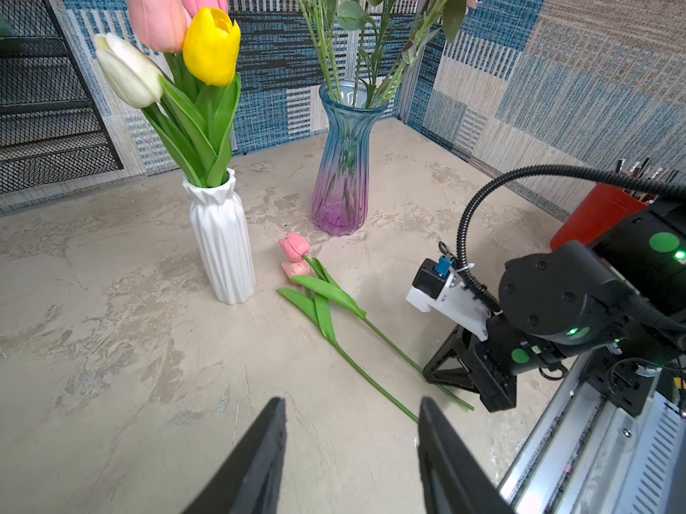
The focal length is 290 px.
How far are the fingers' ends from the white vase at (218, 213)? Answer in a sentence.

From the fingertips, the distance to the white vase at (218, 213) comes to 27.1 cm.

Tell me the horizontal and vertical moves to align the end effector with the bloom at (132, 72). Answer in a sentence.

In the wrist camera view, aligning the jaws with the bloom at (132, 72) takes a move of 14.4 cm left and 10.0 cm up.

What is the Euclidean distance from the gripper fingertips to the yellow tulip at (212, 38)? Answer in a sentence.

The gap from the gripper tips to the yellow tulip at (212, 38) is around 20.9 cm.

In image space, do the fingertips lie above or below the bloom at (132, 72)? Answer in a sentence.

The fingertips appear below the bloom at (132, 72) in the image.

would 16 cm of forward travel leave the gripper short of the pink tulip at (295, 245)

yes

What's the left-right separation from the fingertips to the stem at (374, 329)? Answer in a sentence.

To line the gripper up with the stem at (374, 329), it needs to move 2.9 cm right.

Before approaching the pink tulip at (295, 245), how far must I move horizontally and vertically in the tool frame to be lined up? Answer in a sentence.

The sideways and vertical offset from the gripper's axis to the pink tulip at (295, 245) is 8.7 cm left and 9.8 cm down.

